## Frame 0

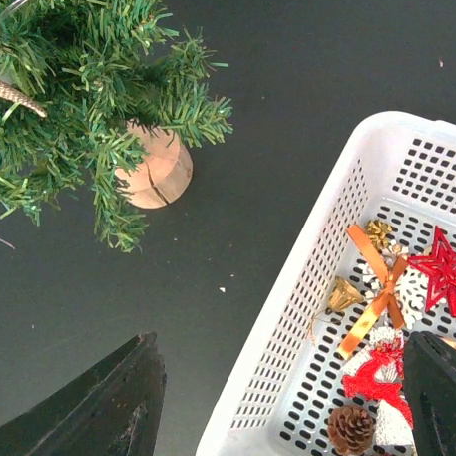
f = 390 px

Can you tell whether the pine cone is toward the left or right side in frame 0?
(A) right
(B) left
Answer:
A
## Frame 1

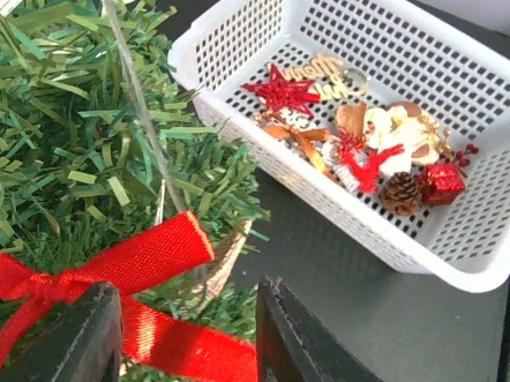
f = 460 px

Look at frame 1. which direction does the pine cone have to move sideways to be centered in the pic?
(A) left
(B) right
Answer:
A
